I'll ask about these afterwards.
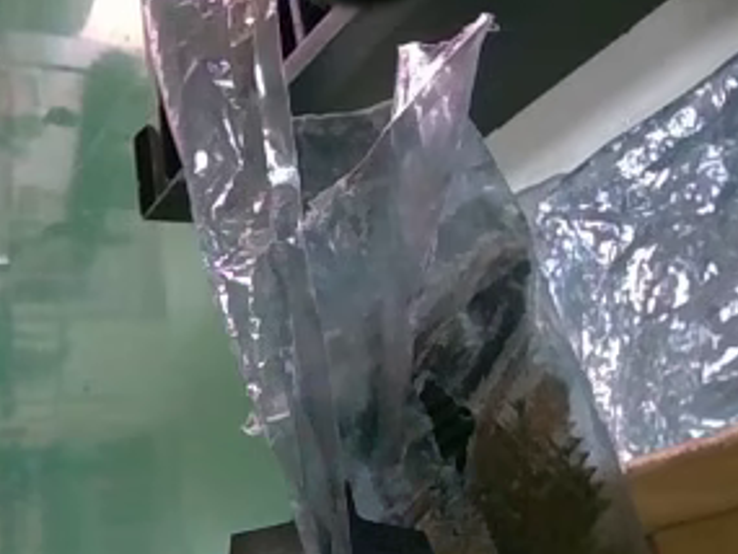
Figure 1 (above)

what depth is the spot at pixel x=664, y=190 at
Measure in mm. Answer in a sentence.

The spot at pixel x=664, y=190 appears at a camera distance of 475 mm.

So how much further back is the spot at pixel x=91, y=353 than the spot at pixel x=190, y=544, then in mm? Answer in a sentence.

The spot at pixel x=91, y=353 is more remote from the camera than the spot at pixel x=190, y=544 by 811 mm.

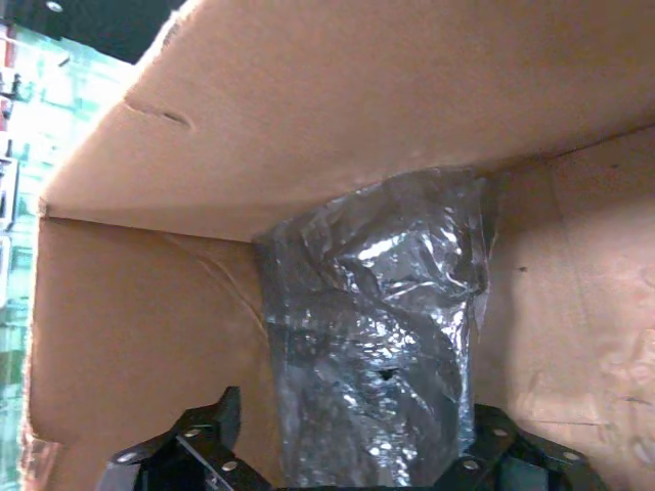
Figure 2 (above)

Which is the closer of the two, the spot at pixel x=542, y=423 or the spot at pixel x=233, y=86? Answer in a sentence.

Comparing how far the spot at pixel x=542, y=423 and the spot at pixel x=233, y=86 are from the camera, the nearer is the spot at pixel x=233, y=86.

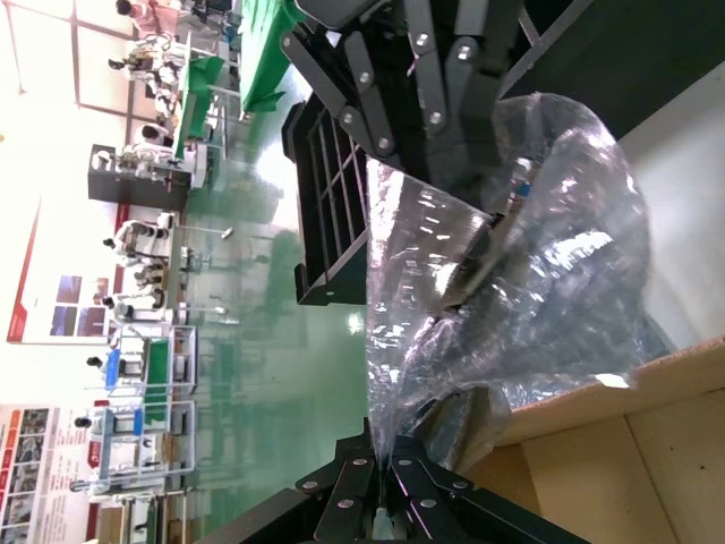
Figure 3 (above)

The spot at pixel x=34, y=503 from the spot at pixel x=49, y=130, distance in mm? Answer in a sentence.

The spot at pixel x=49, y=130 lies at a distance from the spot at pixel x=34, y=503 of about 5626 mm.

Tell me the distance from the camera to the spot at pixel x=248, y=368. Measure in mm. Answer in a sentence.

The range from the camera to the spot at pixel x=248, y=368 is 4416 mm.

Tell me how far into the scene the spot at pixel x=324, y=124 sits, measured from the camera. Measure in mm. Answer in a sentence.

The image puts the spot at pixel x=324, y=124 at a depth of 691 mm.

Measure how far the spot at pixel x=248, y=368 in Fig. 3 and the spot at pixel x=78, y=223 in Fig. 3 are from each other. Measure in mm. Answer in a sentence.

The 3D distance between the spot at pixel x=248, y=368 in Fig. 3 and the spot at pixel x=78, y=223 in Fig. 3 comes to 4841 mm.

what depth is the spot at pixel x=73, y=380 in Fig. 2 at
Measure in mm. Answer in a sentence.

The distance between the lens and the spot at pixel x=73, y=380 in Fig. 2 is 181 mm.

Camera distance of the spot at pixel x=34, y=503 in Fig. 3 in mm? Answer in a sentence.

The spot at pixel x=34, y=503 in Fig. 3 lies at roughly 6080 mm from the camera.

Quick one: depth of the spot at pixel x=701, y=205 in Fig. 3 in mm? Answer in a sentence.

The camera sees the spot at pixel x=701, y=205 in Fig. 3 at a depth of 342 mm.

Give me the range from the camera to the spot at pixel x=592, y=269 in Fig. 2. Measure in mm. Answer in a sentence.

The distance between the lens and the spot at pixel x=592, y=269 in Fig. 2 is 167 mm.

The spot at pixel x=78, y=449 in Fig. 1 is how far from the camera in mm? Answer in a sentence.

Relative to the camera, the spot at pixel x=78, y=449 in Fig. 1 sits at a depth of 3786 mm.

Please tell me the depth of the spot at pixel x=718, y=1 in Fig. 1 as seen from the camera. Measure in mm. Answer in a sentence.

The spot at pixel x=718, y=1 in Fig. 1 has a depth from the camera of 466 mm.

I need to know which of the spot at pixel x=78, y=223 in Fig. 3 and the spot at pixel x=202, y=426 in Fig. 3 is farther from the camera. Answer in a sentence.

Of the spot at pixel x=78, y=223 in Fig. 3 and the spot at pixel x=202, y=426 in Fig. 3, the one with the larger depth is the spot at pixel x=78, y=223 in Fig. 3.

